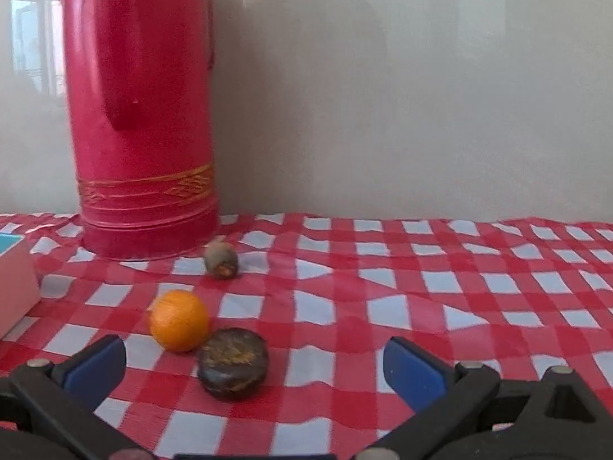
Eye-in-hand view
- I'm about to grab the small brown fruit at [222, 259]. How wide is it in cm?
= 2.9
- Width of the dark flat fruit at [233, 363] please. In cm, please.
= 3.9
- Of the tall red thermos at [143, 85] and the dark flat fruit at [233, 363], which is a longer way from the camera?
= tall red thermos
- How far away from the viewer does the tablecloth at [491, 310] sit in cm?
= 28.0
